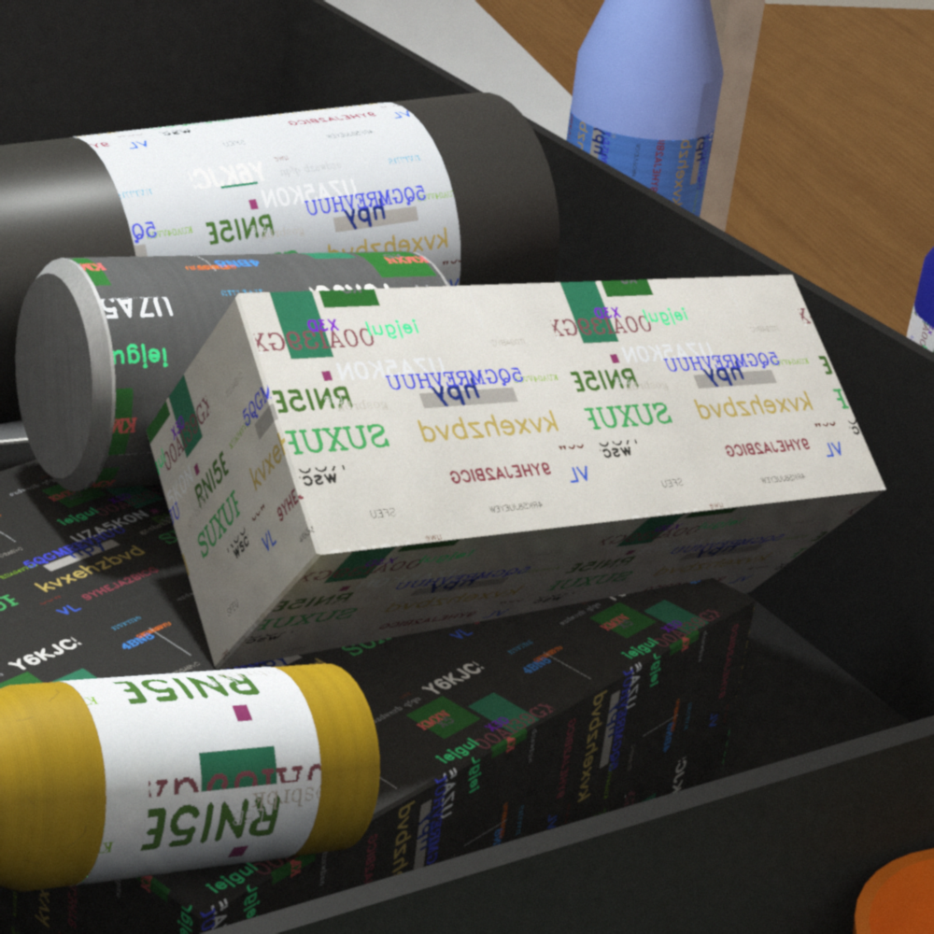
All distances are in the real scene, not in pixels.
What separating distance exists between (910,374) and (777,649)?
11.2cm

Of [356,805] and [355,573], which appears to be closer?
[356,805]

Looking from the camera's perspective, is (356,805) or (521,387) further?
(521,387)

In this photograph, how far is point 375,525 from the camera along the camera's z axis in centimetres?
47.3

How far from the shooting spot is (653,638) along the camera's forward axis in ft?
1.811

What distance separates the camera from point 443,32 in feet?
4.419

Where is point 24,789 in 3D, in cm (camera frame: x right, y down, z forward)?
(-8.7, 6.3, 39.0)

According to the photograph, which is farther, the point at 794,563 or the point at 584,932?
the point at 794,563

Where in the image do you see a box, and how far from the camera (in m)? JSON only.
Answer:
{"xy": [496, 453], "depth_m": 0.501}

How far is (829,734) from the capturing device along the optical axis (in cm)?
63.0

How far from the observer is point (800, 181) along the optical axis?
415.0cm

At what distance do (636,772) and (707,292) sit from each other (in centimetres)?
13.8

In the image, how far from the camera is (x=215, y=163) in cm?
63.6

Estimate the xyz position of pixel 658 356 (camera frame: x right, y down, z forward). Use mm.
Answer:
(53, -30, 544)

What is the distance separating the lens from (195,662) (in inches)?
20.36

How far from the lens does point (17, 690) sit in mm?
405

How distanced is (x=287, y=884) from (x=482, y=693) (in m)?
0.089
